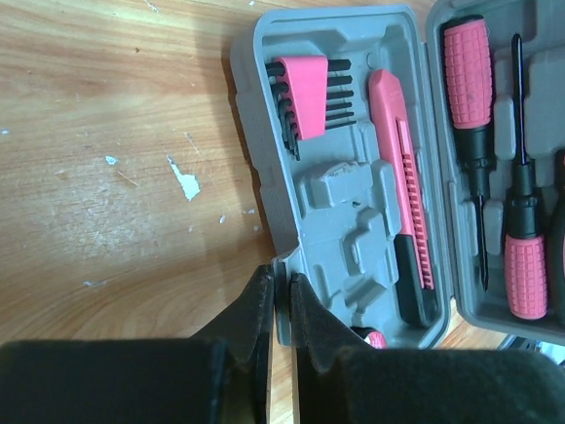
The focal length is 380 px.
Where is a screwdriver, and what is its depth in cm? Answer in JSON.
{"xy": [466, 38], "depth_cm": 20.1}
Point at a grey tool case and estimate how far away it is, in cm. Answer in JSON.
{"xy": [331, 209], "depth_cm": 18.4}
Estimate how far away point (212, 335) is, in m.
0.083
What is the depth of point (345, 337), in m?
0.084
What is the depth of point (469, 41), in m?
0.201
